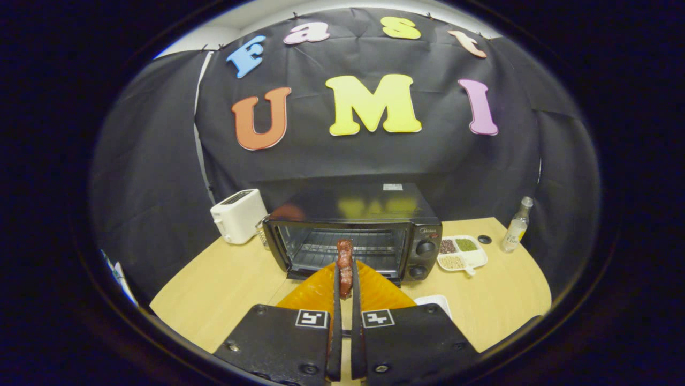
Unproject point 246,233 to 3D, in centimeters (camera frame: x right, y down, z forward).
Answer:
(-35.8, 15.5, 52.0)

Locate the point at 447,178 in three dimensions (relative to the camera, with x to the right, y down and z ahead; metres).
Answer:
(0.397, -0.079, 0.602)

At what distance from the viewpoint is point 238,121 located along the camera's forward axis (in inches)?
24.09

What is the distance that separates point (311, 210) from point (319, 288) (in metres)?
0.248

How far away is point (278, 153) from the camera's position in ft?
2.166

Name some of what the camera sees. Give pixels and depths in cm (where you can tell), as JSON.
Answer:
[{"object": "white toaster", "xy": [238, 215], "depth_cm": 49.7}, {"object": "white divided dish", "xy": [460, 252], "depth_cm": 36.9}, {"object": "black toaster oven", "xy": [356, 231]}, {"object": "clear bottle", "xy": [516, 225]}, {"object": "small dark cap-like disc", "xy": [485, 238], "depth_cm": 40.4}, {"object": "wooden worktop", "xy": [225, 279], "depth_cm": 34.2}]

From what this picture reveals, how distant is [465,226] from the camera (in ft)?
1.624

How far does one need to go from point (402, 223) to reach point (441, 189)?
18.41 inches

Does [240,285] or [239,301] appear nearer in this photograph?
[239,301]

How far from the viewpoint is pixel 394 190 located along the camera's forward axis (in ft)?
1.325

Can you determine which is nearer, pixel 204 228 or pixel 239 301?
pixel 239 301

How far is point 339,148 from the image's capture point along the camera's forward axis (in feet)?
2.076

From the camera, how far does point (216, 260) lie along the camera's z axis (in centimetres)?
41.3

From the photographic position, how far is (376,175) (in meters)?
0.641

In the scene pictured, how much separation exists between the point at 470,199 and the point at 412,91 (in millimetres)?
575

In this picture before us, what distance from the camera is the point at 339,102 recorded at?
0.572 metres

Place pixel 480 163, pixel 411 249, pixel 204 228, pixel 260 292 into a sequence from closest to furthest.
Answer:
pixel 411 249, pixel 260 292, pixel 480 163, pixel 204 228

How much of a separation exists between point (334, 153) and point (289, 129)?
0.742 ft
